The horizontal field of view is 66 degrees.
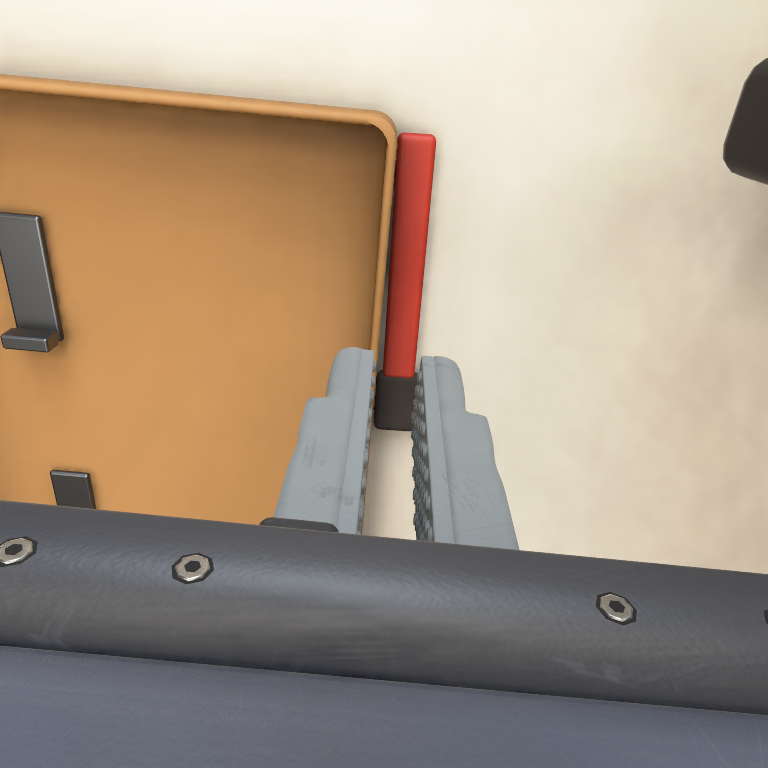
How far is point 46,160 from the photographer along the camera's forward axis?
0.205 meters

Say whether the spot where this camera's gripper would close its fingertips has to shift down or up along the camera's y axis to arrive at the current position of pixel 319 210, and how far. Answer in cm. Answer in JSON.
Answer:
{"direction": "up", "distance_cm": 6.2}

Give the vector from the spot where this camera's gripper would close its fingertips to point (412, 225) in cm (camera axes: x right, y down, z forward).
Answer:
(0.7, -5.6, 4.6)

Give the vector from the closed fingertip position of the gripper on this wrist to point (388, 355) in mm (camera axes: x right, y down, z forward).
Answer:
(-1, -11, 70)

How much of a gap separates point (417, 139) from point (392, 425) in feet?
0.370

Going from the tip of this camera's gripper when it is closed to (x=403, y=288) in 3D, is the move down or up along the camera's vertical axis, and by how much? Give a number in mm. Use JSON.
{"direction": "up", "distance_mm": 36}

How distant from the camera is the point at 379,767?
0.051 m

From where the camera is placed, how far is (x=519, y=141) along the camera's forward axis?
20.1 centimetres

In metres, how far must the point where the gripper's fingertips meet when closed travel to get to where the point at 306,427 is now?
0.048

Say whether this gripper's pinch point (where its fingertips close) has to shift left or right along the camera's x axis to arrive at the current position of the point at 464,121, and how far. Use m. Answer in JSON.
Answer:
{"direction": "right", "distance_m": 0.024}

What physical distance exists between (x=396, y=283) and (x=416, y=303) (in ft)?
0.036

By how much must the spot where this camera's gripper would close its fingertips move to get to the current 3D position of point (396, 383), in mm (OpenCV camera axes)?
(2, 0, 76)

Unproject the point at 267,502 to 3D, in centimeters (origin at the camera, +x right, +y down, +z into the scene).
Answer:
(-5.4, 5.5, 27.4)

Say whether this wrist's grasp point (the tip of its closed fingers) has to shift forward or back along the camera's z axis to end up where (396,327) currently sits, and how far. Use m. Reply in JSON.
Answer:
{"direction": "forward", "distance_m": 0.064}

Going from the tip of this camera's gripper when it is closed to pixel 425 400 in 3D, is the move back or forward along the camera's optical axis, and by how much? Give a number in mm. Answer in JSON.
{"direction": "back", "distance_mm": 27}

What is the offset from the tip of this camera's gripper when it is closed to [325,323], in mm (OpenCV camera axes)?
(-26, -24, 67)

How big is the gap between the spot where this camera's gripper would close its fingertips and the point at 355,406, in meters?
0.034

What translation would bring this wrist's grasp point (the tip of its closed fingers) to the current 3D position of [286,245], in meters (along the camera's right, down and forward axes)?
(-0.039, -0.051, 0.053)

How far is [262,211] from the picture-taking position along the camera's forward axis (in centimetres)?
21.1
